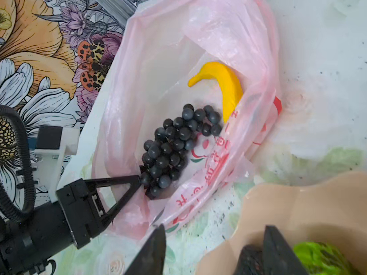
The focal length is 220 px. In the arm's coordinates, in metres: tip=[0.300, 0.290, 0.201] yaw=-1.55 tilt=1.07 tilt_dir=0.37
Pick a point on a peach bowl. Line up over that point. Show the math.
Peach bowl: at (333, 203)
Spot straight below the gripper: (301, 240)
Gap right in the image: about 0.038 m
Gap up in the image: about 0.027 m
Image right, in the arm's axes = (cos(yaw), sin(yaw)) = (cos(-1.55), sin(-1.55)) = (0.021, -1.000)
Image up, in the arm's axes = (-sin(yaw), cos(yaw)) = (1.000, 0.021)
Move = gap right * image right + gap up * image up = 0.038 * (0.021, -1.000) + 0.027 * (1.000, 0.021) = (0.028, -0.037) m
Goal = tip + move = (0.300, 0.290) + (0.028, -0.037) = (0.328, 0.253) m
Distance to move = sqrt(0.028^2 + (-0.037)^2) = 0.046 m
Lined up to begin with (within 0.02 m)? 0.046 >= 0.02, so no
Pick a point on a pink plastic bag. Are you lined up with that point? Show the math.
Pink plastic bag: at (164, 45)
Spot straight below the gripper: (301, 240)
Gap right in the image: about -0.164 m
Gap up in the image: about 0.279 m
Image right, in the arm's axes = (cos(yaw), sin(yaw)) = (cos(-1.55), sin(-1.55)) = (0.021, -1.000)
Image up, in the arm's axes = (-sin(yaw), cos(yaw)) = (1.000, 0.021)
Move = gap right * image right + gap up * image up = -0.164 * (0.021, -1.000) + 0.279 * (1.000, 0.021) = (0.276, 0.170) m
Goal = tip + move = (0.300, 0.290) + (0.276, 0.170) = (0.576, 0.460) m
Distance to move = sqrt(0.276^2 + 0.170^2) = 0.324 m
Lined up (within 0.02 m)? 0.324 >= 0.02, so no
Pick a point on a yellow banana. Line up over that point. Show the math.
Yellow banana: at (227, 86)
Spot straight below the gripper: (301, 240)
Gap right in the image: about -0.071 m
Gap up in the image: about 0.194 m
Image right, in the arm's axes = (cos(yaw), sin(yaw)) = (cos(-1.55), sin(-1.55)) = (0.021, -1.000)
Image up, in the arm's axes = (-sin(yaw), cos(yaw)) = (1.000, 0.021)
Move = gap right * image right + gap up * image up = -0.071 * (0.021, -1.000) + 0.194 * (1.000, 0.021) = (0.193, 0.075) m
Goal = tip + move = (0.300, 0.290) + (0.193, 0.075) = (0.493, 0.365) m
Distance to move = sqrt(0.193^2 + 0.075^2) = 0.207 m
Lined up to begin with (within 0.02 m)? 0.207 >= 0.02, so no
